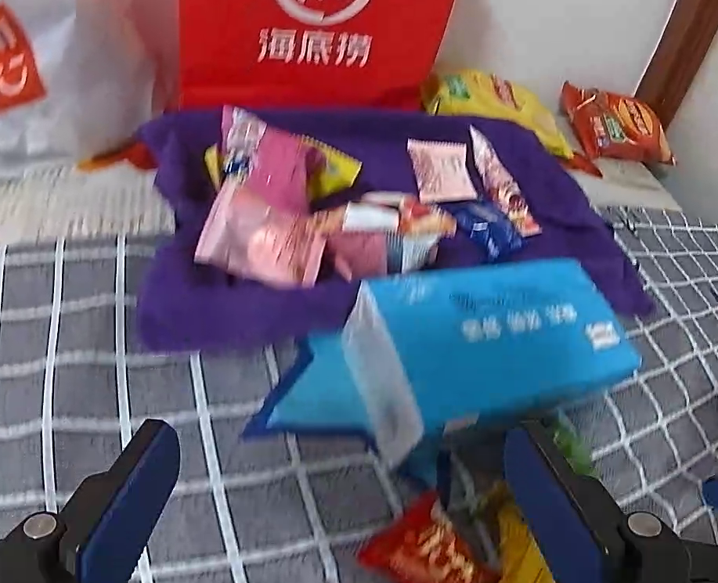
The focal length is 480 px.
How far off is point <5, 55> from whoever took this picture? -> approximately 24.2 centimeters
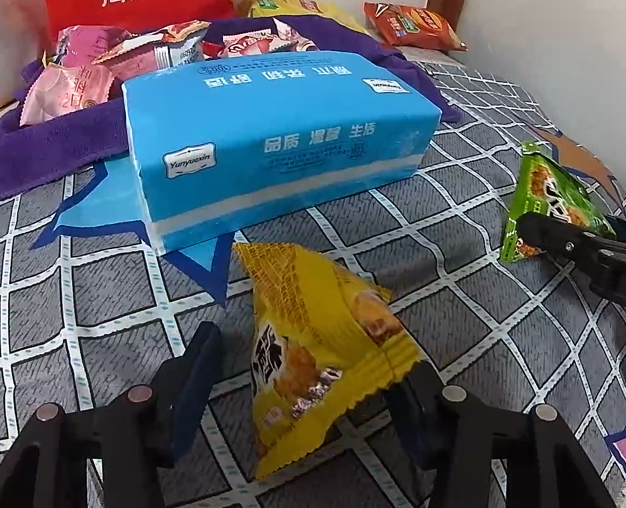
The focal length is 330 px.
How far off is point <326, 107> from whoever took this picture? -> approximately 13.4 centimeters
